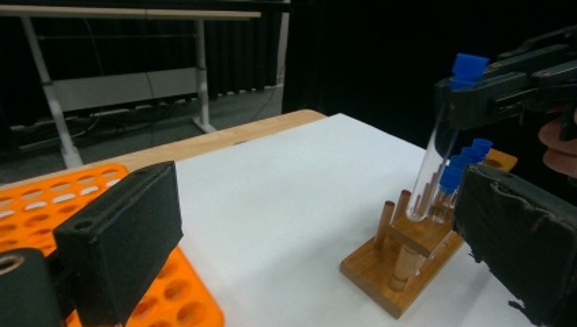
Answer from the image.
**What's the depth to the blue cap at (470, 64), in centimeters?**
16.3cm

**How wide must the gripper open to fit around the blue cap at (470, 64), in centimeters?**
1.6cm

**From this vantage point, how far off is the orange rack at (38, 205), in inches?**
11.1in

